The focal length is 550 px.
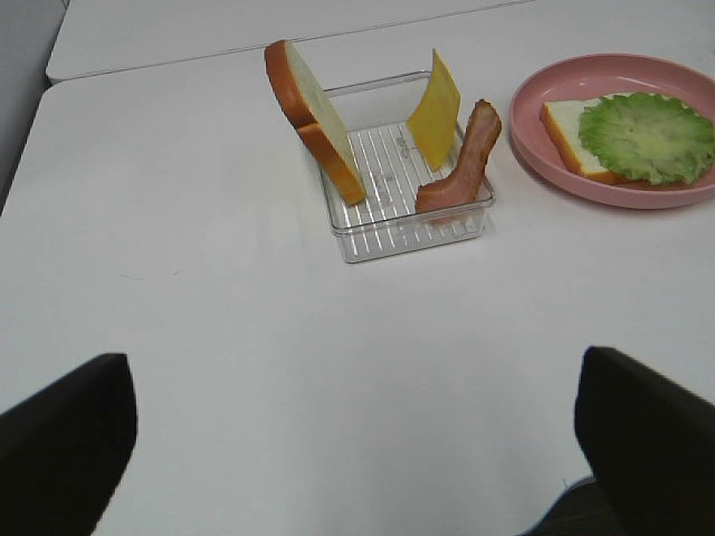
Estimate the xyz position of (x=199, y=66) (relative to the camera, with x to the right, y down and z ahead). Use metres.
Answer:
(-0.191, -0.217, 0.681)

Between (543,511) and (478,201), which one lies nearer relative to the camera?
(543,511)

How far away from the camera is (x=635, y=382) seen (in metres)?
0.100

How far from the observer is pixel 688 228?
459mm

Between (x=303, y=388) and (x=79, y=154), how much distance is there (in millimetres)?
375

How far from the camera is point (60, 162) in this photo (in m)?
0.580

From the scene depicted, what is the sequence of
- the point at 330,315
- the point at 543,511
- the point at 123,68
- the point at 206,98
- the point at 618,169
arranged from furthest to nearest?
1. the point at 123,68
2. the point at 206,98
3. the point at 618,169
4. the point at 330,315
5. the point at 543,511

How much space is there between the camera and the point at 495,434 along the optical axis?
0.361 m

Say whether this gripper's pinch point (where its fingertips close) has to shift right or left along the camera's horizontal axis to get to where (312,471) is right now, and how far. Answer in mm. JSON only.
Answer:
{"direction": "left", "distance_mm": 28}

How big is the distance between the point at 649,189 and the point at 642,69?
0.162 m

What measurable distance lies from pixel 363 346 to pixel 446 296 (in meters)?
0.078

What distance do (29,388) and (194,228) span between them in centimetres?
17.9

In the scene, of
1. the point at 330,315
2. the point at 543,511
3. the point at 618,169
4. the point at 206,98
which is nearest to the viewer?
the point at 543,511

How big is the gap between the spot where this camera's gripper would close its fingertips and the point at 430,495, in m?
0.255

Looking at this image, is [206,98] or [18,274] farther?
[206,98]

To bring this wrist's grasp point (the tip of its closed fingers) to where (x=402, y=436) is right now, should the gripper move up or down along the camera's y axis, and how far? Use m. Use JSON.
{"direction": "down", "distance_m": 0.096}

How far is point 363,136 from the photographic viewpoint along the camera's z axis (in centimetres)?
57.0

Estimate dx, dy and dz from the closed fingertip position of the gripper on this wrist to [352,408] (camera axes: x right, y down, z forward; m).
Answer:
(-0.002, 0.082, 0.260)

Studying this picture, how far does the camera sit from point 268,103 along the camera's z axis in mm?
621

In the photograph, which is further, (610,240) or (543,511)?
(610,240)

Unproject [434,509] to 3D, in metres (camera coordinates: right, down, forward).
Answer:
(0.047, 0.161, 0.335)

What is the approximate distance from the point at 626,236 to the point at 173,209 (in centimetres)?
40.1

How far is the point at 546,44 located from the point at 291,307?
449 millimetres

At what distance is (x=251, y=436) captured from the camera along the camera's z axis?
37.3 cm

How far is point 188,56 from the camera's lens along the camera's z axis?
0.698 m

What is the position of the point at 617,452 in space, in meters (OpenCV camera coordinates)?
(0.050, 0.040, 0.106)

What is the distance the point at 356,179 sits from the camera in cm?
48.4
